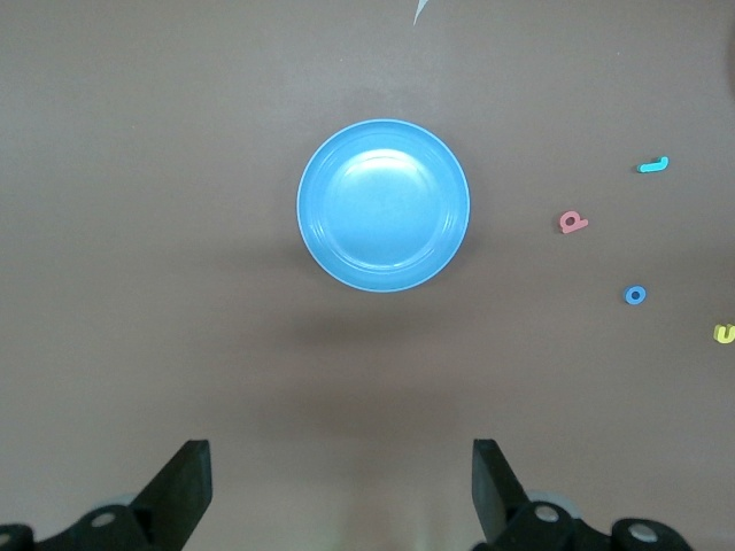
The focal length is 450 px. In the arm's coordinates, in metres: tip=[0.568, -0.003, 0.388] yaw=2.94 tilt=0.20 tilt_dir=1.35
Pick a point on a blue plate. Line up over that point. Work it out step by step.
Blue plate: at (384, 194)
Going straight down, the gripper lands at: (362, 239)
Gap right in the image ≈ 0.026 m
Gap up in the image ≈ 0.052 m
Image right, in the arm's axes = (cos(yaw), sin(yaw)) = (cos(2.94), sin(2.94)) = (-0.980, 0.200)
Image up, in the arm's axes = (-sin(yaw), cos(yaw)) = (-0.200, -0.980)
Move = gap right × image right + gap up × image up = 0.026 × (-0.980, 0.200) + 0.052 × (-0.200, -0.980) = (-0.036, -0.046) m
Target = tip + move = (0.568, -0.003) + (-0.036, -0.046) = (0.532, -0.049) m
Distance to move = √((-0.036)² + (-0.046)²) = 0.058 m
Lined up to begin with (within 0.02 m)? 0.058 ≥ 0.02, so no
